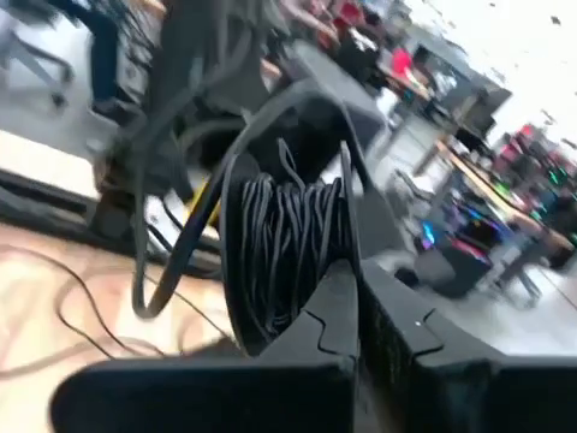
Prompt: Which is nearer in depth, the spot at pixel x=557, y=404 or the spot at pixel x=45, y=261?
Response: the spot at pixel x=557, y=404

Prompt: Say the depth of the spot at pixel x=130, y=179. Give it in cm.
Response: 45.3 cm

Prompt: How much distance separates the camera from the spot at pixel x=73, y=131 in cm?
Response: 215.7 cm

Prompt: I'd like the distance from the camera to the spot at pixel x=458, y=211. Give it in cm.
Response: 329.1 cm

Prompt: How far is the spot at pixel x=122, y=328 from me, looking through this camera in cm?
Response: 43.0 cm

Prompt: What's the range from the camera to the spot at pixel x=533, y=152 in cm?
Response: 335.2 cm

Prompt: Now find how far the spot at pixel x=73, y=131 is from the spot at pixel x=458, y=211. Give it in cm.
Response: 290.9 cm

